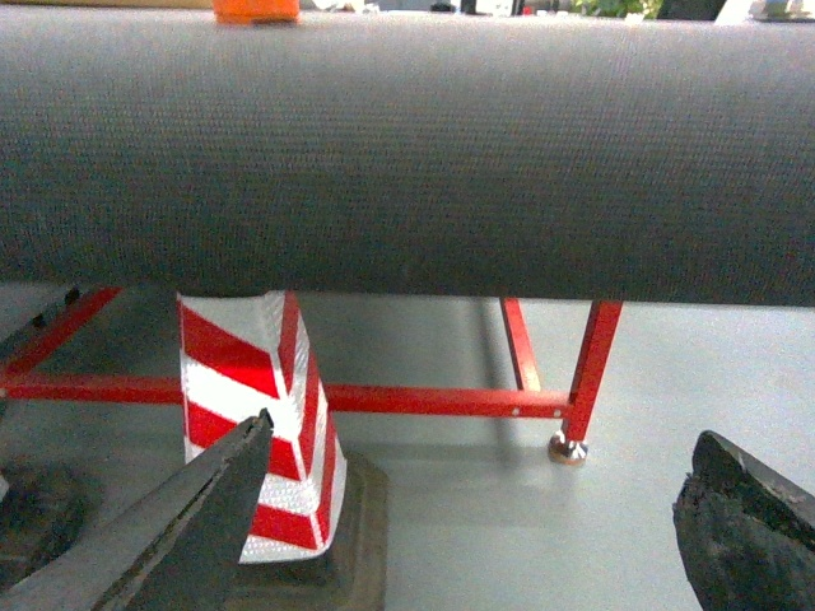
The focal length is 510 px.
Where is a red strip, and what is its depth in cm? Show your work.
Location: (217, 349)
Edges: (182, 329), (274, 380)
Size in the image = √((274 - 182)² + (380 - 329)²) = 105 px
Physical size ≈ 11.8 cm
Depth = focal length · physical size / size in the image = 510 · 11.8 / 105 = 57.3 cm
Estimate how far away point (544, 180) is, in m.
0.146
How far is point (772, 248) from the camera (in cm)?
14.9
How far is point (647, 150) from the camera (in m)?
0.147
